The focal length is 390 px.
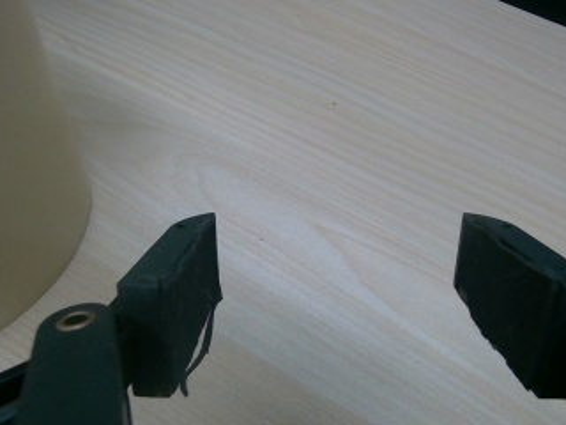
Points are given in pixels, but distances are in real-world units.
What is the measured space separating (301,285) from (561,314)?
12.2 cm

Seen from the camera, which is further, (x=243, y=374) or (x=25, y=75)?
(x=243, y=374)

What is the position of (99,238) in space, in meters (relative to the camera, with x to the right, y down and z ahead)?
(-0.084, 0.012, 0.181)

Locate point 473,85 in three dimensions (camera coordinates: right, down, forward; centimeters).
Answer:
(14.5, -9.6, 28.4)

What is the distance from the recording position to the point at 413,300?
18.0 centimetres

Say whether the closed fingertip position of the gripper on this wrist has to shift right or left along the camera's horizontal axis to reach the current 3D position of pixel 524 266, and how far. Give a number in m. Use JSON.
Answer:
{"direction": "right", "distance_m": 0.032}

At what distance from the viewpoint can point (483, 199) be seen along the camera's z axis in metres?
0.221

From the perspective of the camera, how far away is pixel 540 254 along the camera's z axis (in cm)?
7.3

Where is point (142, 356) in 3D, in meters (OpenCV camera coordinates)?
(-0.025, 0.026, 0.071)

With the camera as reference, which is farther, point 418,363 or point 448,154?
point 448,154

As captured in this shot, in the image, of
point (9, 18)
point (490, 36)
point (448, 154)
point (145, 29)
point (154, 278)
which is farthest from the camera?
point (490, 36)

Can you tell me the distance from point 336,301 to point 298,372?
0.036m

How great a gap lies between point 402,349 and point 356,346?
21mm

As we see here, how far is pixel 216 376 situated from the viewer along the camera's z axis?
0.153 meters

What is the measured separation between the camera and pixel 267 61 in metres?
0.269

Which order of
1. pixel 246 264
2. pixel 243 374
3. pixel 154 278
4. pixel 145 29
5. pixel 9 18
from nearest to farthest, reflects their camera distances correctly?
1. pixel 154 278
2. pixel 9 18
3. pixel 243 374
4. pixel 246 264
5. pixel 145 29

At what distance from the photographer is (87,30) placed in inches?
10.37

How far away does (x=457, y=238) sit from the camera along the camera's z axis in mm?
203

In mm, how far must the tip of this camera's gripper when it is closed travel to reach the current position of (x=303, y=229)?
84

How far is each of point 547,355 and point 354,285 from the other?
0.379 feet

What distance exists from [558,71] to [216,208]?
312mm

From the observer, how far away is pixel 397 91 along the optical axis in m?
0.267

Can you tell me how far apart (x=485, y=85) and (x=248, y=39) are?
182 mm

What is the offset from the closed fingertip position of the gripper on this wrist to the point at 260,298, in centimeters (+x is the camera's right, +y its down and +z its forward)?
(-2.5, 3.2, 6.1)

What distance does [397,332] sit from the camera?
6.71 inches

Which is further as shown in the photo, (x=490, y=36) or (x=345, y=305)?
(x=490, y=36)

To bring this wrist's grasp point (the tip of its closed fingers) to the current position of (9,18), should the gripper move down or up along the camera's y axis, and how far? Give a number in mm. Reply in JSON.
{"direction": "up", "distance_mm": 62}
